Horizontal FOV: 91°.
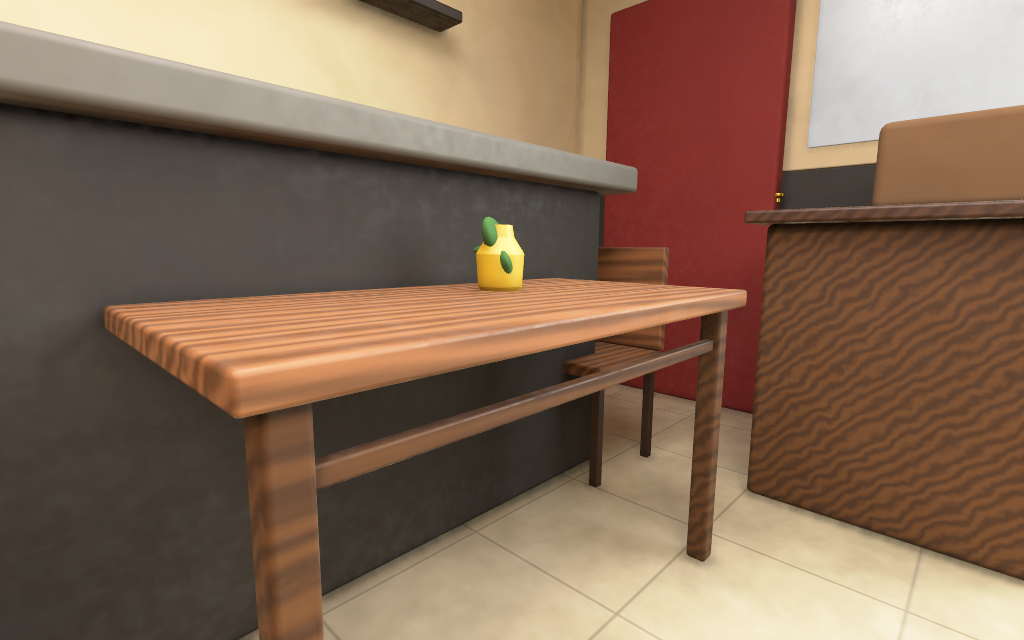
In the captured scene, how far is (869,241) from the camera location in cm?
147.9

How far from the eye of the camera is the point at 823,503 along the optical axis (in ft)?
5.356

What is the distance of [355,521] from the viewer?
128.3cm

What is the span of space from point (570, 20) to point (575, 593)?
3191mm

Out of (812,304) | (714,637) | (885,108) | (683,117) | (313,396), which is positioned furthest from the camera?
(683,117)

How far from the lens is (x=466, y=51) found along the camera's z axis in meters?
2.586

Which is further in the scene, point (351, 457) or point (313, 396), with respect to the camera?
point (351, 457)

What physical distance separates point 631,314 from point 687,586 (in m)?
0.841

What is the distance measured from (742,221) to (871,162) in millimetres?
577

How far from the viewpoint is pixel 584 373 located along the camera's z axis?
1.788 m

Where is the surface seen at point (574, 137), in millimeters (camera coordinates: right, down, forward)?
(411, -1200, 3299)

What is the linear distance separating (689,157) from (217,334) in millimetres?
2671

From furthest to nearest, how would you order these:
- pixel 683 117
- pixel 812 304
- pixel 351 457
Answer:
pixel 683 117, pixel 812 304, pixel 351 457

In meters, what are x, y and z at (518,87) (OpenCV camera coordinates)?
(0.037, -1.336, 2.882)

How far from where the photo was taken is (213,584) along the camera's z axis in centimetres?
105.1

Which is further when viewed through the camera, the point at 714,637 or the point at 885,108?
the point at 885,108

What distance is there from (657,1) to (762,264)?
1571 mm

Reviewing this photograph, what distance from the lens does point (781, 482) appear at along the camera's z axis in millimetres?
1715

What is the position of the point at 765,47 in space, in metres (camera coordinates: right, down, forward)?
(1.228, -1.321, 2.431)

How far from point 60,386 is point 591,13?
10.985ft

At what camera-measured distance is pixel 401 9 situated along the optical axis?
2.215 m

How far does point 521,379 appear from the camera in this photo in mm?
1693

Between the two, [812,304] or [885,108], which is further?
[885,108]
